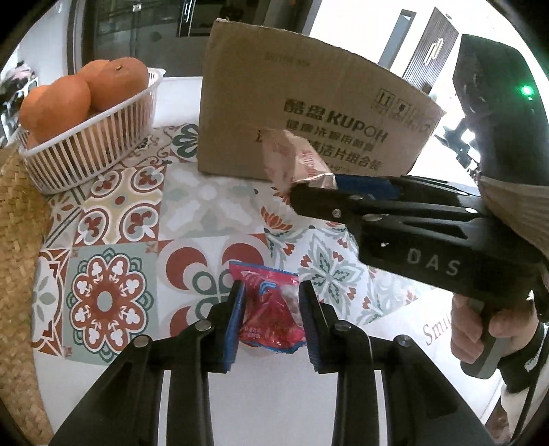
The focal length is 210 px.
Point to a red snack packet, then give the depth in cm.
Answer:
(269, 308), 11.8 cm

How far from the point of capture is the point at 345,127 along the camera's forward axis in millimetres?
160

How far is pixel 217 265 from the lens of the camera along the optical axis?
157mm

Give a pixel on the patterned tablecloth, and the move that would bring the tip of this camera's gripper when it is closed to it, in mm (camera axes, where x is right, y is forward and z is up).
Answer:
(113, 213), offset (-147, 26, 54)

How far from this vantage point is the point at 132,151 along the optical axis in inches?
8.06

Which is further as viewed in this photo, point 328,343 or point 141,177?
point 141,177

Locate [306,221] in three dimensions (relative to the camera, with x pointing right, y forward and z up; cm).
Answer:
(3.3, 20.2, 1.1)

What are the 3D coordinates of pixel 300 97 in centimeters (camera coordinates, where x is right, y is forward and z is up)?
(2.2, 13.7, 10.5)

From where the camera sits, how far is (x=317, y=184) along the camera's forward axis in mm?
131

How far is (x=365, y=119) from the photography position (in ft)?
0.494

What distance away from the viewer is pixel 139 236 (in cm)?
15.2

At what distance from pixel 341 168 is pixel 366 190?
0.242 ft

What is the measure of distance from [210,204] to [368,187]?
0.444ft

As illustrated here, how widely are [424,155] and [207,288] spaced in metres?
0.638

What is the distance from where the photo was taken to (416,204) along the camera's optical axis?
78 mm

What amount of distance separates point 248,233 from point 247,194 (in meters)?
0.046

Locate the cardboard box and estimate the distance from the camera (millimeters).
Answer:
(308,113), 149 millimeters

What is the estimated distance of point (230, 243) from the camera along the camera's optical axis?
170 millimetres

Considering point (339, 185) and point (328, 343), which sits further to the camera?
point (339, 185)

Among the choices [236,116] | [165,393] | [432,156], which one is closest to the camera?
[165,393]
